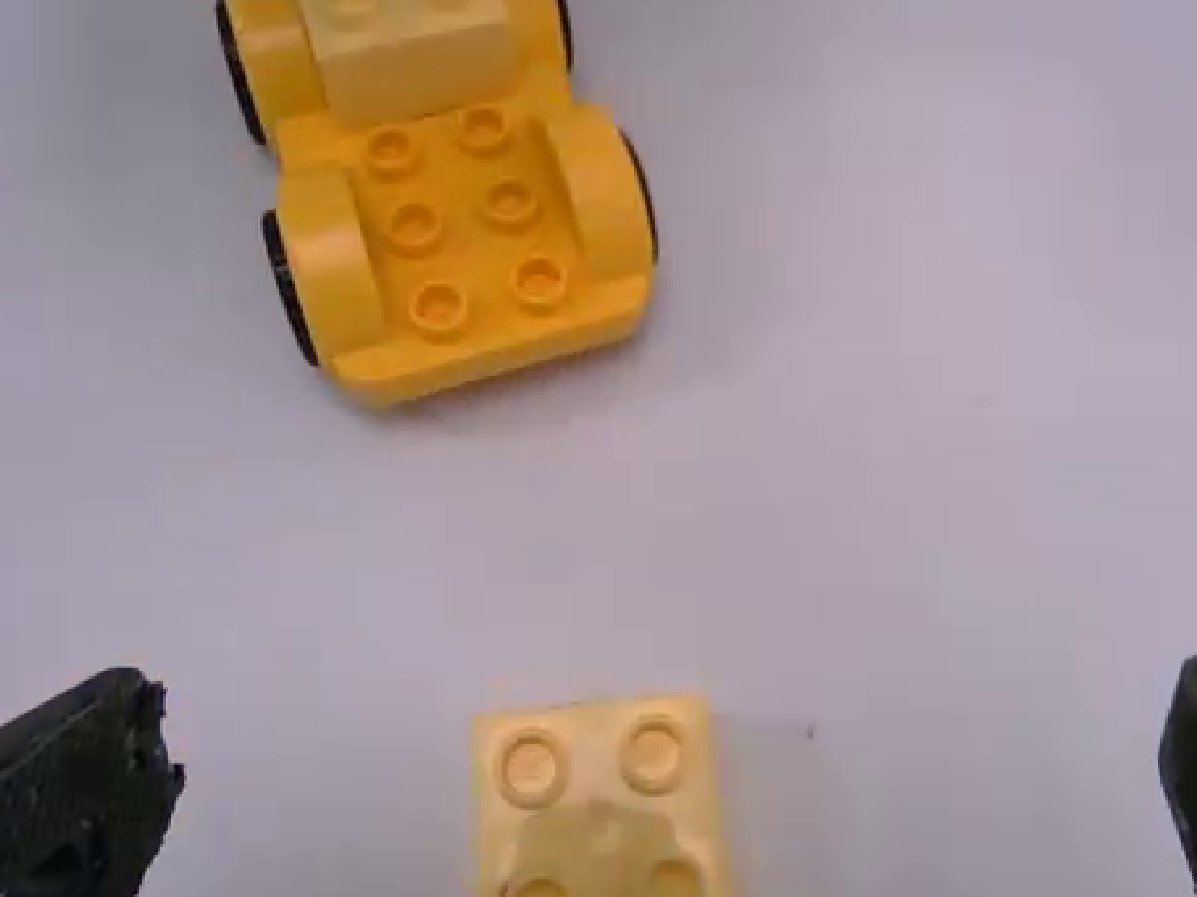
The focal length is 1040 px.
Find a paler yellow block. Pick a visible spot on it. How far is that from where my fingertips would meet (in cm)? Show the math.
Where the fingertips would meet: pixel (665, 724), depth ~ 9.5 cm
Paler yellow block: pixel (598, 835), depth ~ 13.1 cm
Forward = object depth - fingertip depth = 13.1 - 9.5 = 3.6 cm
Right of the fingertips ~ -0.8 cm
Down from the fingertips ~ 2.7 cm
Total distance = sqrt(forward**2 + right**2 + down**2) = sqrt(3.6**2 + (-0.8)**2 + 2.7**2) = 4.6 cm
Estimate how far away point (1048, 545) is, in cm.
17.5
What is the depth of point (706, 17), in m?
0.225
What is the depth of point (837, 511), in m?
0.175
